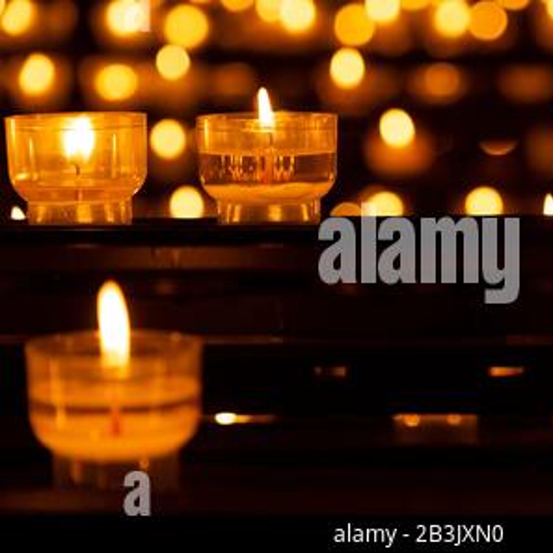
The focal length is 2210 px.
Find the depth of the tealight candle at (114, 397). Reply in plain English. Roughly 74.5 cm from the viewpoint.
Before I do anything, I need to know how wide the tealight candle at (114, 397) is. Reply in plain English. Approximately 6.2 cm.
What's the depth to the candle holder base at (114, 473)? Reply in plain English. 76.3 cm.
